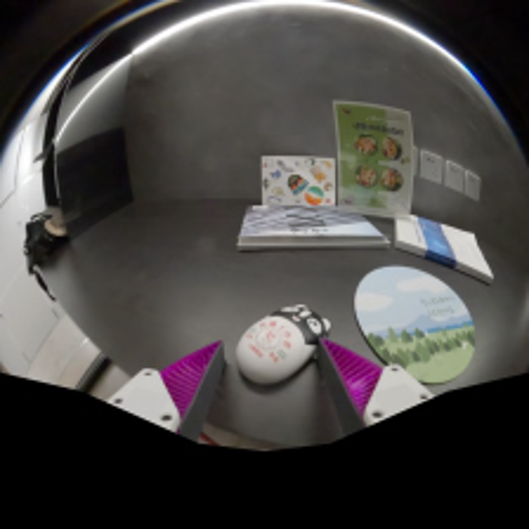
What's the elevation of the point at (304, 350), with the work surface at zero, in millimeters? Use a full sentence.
The point at (304, 350) is 32 millimeters above the work surface.
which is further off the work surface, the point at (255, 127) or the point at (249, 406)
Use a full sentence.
The one that's higher is the point at (255, 127).
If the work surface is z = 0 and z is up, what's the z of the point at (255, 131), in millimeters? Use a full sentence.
Relative to the work surface, the height of the point at (255, 131) is 234 millimeters.
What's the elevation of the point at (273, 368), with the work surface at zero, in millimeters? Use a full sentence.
The point at (273, 368) is 33 millimeters above the work surface.
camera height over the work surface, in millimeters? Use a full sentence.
The lens's height over the work surface is 183 millimeters.
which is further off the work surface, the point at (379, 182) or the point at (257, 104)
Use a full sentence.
Of the point at (379, 182) and the point at (257, 104), the point at (257, 104) is higher.
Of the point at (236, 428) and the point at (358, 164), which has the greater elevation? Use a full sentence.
The one that's higher is the point at (358, 164).
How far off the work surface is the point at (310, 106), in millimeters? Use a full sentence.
Measured up from the work surface, the point at (310, 106) is at 313 millimeters.
